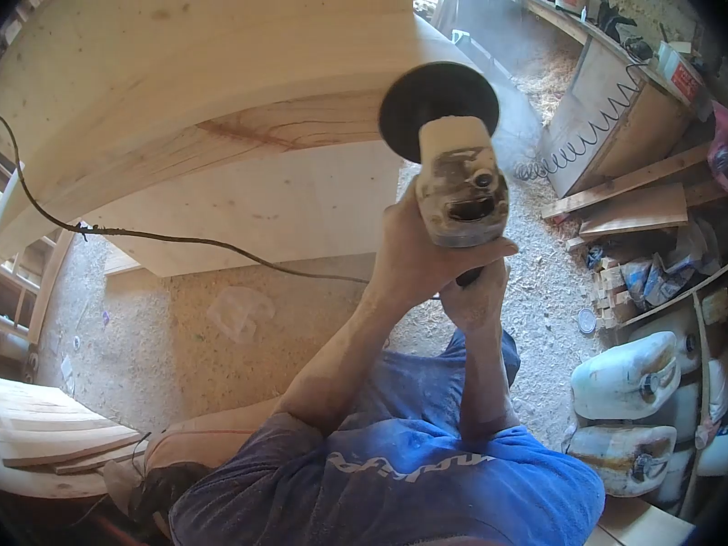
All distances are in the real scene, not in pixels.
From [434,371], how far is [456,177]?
1.751 feet

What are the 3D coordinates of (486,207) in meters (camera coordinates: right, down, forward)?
(0.094, -0.050, 0.195)

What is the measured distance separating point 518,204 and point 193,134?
1.257 meters

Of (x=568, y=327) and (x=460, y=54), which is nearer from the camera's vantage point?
(x=460, y=54)

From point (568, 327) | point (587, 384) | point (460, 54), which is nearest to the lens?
point (460, 54)

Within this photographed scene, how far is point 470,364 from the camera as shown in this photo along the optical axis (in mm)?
341

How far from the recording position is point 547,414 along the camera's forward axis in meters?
0.783

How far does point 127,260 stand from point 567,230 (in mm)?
2060

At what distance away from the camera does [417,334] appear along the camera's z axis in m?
0.951

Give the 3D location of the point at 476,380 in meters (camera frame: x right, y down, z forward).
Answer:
(0.153, 0.145, 0.336)

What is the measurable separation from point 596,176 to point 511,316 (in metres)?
0.733

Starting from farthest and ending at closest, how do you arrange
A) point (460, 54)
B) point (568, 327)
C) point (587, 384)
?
point (568, 327)
point (587, 384)
point (460, 54)

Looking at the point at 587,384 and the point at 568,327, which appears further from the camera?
the point at 568,327

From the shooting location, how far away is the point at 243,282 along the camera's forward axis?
40.47 inches

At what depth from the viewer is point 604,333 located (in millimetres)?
845

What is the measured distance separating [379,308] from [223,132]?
0.223m

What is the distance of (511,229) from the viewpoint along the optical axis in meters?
1.049

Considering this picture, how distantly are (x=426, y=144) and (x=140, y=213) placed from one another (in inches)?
31.01

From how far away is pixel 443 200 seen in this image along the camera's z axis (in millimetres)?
196

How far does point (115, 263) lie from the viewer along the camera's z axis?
100.1 cm

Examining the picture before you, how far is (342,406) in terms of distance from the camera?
0.317m

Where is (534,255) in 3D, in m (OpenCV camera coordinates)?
(0.706, -0.068, 0.998)
